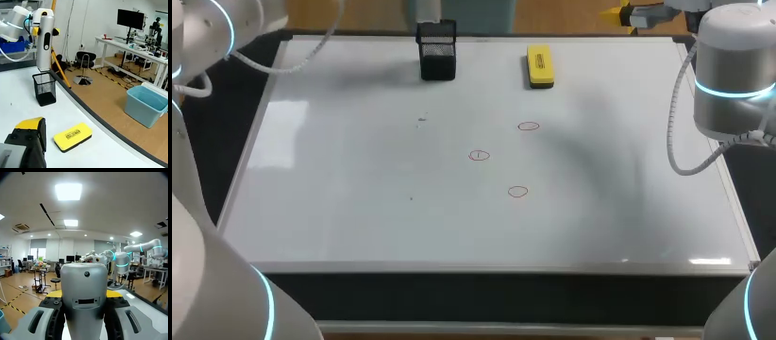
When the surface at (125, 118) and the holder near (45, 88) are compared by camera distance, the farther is the surface at (125, 118).
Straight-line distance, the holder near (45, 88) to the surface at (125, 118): 133 centimeters.
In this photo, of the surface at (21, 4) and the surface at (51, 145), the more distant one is the surface at (21, 4).
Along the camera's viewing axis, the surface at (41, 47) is 37 centimeters out.
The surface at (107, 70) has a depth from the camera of 283 centimeters.
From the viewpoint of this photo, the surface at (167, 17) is 388 centimeters away.
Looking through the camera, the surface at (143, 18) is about 183 centimeters away.
